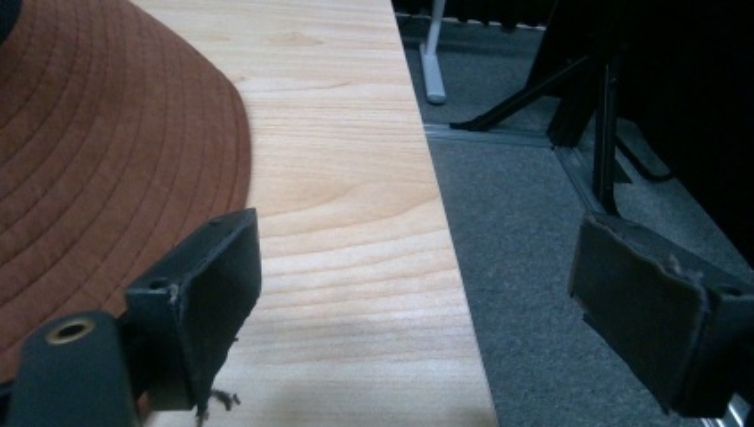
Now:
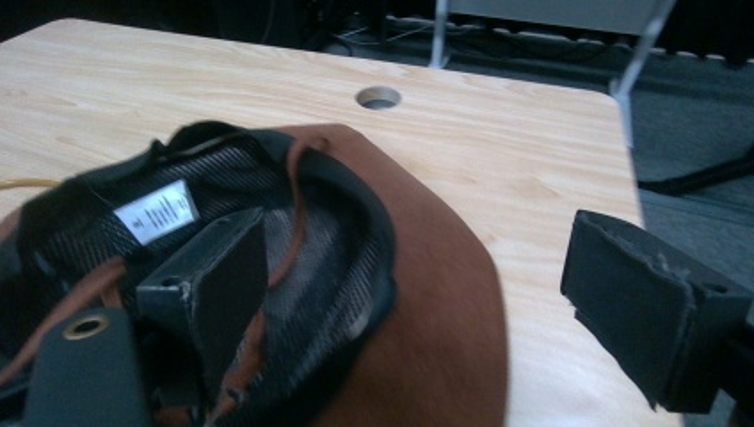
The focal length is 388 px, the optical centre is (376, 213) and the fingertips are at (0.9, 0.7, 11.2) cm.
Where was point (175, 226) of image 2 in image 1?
out of view
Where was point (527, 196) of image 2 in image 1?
[287, 45]
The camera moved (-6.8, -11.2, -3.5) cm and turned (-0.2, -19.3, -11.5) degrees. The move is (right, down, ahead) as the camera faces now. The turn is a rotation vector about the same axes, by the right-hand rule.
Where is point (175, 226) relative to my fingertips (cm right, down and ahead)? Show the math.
Same point in image 1: out of view, so can't triangulate
Depth ≈ 23.6 cm
Right of the camera = (x − centre x) × depth ÷ focal length = (175 − 376) × 23.6 ÷ 388 = -12.2 cm
Down from the camera = (y − centre y) × depth ÷ focal length = (226 − 213) × 23.6 ÷ 388 = 0.8 cm
From the fingertips = (right, down, depth) − fingertips = (-12.2, 0.8, 23.6) − (0.9, 0.7, 11.2) = (-13.1, 0.1, 12.4) cm
Would closing now pinch that exact spot? no
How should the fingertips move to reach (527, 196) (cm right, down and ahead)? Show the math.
Same point in image 1: (287, 45)
Lens distortion: small
Without the rotation = (287, 45) rotated by (0.2, 19.3, 11.5) degrees = (454, 43)
Shift in y = 43 − 196 = -153 px
Pixels from centre = 43 − 213 = -170 px
Depth = (focal length × move down − pixels from centre × move ahead) ÷ shift = (388 × (-11.2) − (-170) × (-3.5)) ÷ (-153) = (-4345.6 − 595) ÷ (-153) = -4940.6 ÷ (-153) = 32.3 cm
Right of the camera = (x − centre x) × depth ÷ focal length = (527 − 376) × 32.3 ÷ 388 = 12.6 cm
Down from the camera = (y − centre y) × depth ÷ focal length = (196 − 213) × 32.3 ÷ 388 = -1.4 cm
From the fingertips = (right, down, depth) − fingertips = (12.6, -1.4, 32.3) − (0.9, 0.7, 11.2) = (11.7, -2.1, 21.1) cm
Would closing now pinch that exact spot? no
